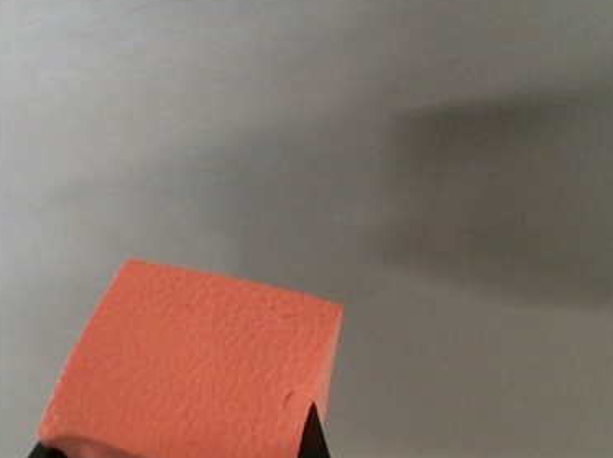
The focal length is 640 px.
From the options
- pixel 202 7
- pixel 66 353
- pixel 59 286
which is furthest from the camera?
pixel 66 353

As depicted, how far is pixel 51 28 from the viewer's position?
0.26 meters

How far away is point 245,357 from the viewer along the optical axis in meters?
0.14

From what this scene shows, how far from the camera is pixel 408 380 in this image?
298mm

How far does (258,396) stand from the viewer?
0.14 metres

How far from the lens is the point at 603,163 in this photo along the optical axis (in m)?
0.22

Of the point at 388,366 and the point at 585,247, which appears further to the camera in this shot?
the point at 388,366

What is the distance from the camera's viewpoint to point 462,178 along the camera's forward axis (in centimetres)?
23.4

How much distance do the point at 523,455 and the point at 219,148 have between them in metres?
0.19

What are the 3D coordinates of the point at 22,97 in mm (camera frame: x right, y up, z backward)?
(-133, 62, -283)

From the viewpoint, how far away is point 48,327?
0.38m

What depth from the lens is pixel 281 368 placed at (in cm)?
14.2

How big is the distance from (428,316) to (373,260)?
0.109 ft

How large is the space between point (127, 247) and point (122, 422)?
0.20 metres

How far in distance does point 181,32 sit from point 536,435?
226 mm

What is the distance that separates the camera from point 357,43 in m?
0.22

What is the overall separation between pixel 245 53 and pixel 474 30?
81mm

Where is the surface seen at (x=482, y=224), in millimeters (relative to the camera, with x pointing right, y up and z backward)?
(64, 2, -242)

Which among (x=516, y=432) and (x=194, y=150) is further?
(x=516, y=432)

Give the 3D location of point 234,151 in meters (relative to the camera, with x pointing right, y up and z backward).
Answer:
(-0.030, 0.032, -0.261)

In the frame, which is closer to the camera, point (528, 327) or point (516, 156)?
point (516, 156)

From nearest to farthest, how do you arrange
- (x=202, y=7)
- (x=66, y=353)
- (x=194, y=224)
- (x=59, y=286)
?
(x=202, y=7) → (x=194, y=224) → (x=59, y=286) → (x=66, y=353)

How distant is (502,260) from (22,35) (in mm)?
220
